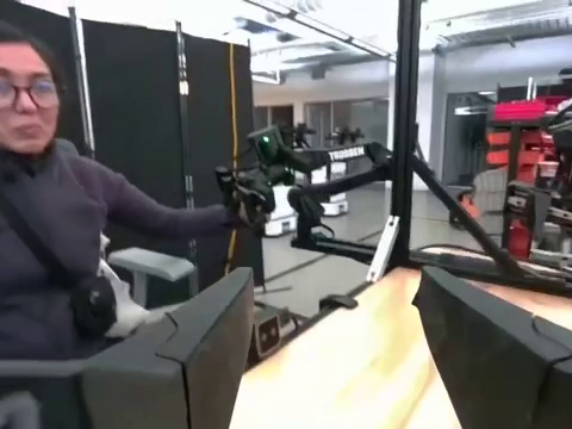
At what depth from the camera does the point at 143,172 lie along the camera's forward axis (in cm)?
209.1

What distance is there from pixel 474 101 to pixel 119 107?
13.825ft

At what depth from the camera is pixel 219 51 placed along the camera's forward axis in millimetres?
2310

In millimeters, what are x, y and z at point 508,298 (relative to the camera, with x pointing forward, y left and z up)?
(625, -370, -140)

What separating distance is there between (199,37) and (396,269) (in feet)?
6.478

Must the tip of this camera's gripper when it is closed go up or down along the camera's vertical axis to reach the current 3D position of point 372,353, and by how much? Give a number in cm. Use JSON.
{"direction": "down", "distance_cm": 15.6}

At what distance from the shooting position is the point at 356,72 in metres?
4.638

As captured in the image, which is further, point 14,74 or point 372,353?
point 14,74

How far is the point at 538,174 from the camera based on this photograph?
2.027m

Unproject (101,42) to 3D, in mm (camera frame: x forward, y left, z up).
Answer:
(1918, 909, 852)

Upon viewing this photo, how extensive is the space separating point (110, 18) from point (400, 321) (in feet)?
6.930

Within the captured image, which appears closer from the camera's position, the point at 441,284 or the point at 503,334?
the point at 503,334

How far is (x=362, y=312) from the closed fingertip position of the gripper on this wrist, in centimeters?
51.3

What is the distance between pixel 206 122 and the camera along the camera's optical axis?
2.301m

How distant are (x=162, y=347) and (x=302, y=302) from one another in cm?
241.0

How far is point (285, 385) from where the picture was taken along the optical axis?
422 millimetres

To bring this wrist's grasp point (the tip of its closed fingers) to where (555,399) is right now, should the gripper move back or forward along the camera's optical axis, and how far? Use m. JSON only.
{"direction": "back", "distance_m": 0.054}

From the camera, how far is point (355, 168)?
3.025 ft

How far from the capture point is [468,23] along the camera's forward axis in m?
4.346

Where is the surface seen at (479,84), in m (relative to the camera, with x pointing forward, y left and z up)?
(4.586, -2.355, 1.586)

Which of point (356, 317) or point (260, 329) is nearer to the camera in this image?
point (260, 329)

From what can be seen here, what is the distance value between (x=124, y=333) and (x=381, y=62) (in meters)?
4.406

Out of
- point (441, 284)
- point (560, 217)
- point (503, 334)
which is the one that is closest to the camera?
point (503, 334)

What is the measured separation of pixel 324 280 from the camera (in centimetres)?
284.0

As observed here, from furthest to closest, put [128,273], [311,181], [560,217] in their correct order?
[128,273] → [311,181] → [560,217]

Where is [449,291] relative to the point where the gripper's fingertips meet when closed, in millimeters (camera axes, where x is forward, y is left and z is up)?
(-23, -23, 2)

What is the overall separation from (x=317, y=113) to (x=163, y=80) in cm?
293.8
